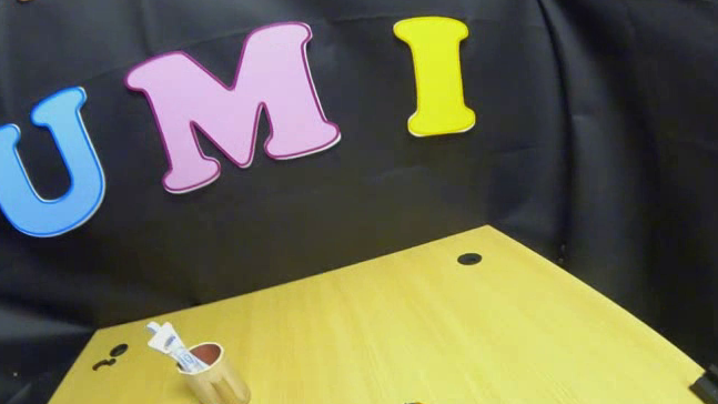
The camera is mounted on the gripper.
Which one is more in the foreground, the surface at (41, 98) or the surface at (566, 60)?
The surface at (41, 98) is nearer the lens.

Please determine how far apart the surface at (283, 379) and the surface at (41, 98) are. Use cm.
Roughly 76 cm in a straight line.

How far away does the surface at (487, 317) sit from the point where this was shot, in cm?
Roughly 54 cm.

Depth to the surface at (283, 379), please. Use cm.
That's 48 cm.

